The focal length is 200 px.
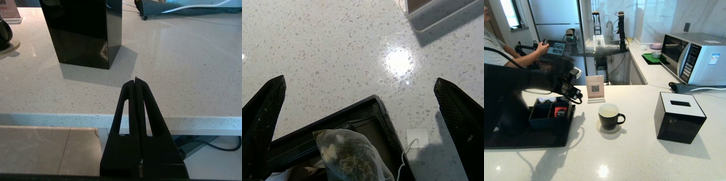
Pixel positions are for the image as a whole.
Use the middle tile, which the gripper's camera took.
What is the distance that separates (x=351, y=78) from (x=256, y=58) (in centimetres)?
13.8

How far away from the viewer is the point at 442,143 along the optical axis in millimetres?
202

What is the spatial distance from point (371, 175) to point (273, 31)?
22.7cm

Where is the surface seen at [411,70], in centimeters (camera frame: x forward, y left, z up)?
(21.2, -4.8, 2.1)

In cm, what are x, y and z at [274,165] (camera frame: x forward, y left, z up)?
(14.0, 6.4, -5.5)

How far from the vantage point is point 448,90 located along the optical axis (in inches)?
4.39

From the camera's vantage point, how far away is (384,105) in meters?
0.217

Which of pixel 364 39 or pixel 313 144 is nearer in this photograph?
pixel 313 144

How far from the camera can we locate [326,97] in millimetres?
233

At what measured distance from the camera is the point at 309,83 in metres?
0.239

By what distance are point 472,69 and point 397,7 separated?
0.318ft

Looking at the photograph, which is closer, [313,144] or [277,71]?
[313,144]

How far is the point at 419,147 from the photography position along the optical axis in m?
0.207

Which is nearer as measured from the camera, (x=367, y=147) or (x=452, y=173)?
(x=367, y=147)

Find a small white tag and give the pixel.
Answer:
[418, 136]

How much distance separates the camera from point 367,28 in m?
0.224

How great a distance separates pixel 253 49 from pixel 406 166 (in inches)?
9.35

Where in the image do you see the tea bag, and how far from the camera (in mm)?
[354,162], 106 mm

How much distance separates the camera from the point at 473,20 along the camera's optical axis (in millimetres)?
201
